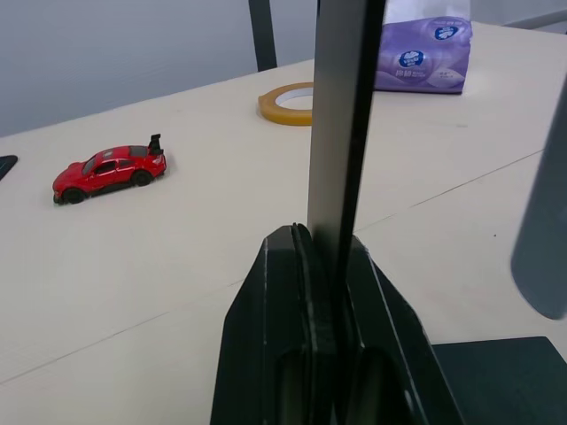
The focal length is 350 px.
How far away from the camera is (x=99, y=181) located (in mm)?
312

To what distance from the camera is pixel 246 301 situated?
0.07 metres

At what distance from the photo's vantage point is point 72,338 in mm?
194

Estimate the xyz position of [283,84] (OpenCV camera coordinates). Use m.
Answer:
(0.002, -0.186, 0.507)

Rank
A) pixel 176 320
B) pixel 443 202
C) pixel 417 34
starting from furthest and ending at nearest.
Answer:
pixel 417 34 → pixel 443 202 → pixel 176 320

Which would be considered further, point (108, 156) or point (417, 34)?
point (417, 34)

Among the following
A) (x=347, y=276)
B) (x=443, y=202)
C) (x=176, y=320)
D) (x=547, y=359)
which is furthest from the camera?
(x=443, y=202)

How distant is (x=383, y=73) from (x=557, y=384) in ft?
1.21

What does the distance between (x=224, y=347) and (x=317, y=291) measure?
0.78 inches

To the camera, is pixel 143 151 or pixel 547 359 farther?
pixel 143 151

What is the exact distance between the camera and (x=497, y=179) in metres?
0.27

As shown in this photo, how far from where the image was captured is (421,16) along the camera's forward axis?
1.425ft

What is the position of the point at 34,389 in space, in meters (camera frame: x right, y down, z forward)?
(-0.124, 0.088, 0.172)

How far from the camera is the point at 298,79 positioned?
0.52 meters

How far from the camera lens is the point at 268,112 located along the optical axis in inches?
16.09

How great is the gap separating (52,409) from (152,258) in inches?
3.96

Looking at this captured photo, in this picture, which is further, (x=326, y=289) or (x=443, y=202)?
(x=443, y=202)

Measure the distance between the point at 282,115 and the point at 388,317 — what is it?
357 mm

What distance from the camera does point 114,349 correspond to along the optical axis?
0.606ft

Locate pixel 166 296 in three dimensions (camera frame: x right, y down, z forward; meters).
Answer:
(-0.070, 0.051, 0.211)

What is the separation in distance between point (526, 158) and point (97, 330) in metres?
0.34

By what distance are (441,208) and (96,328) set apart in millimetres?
235

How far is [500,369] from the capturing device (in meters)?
0.15
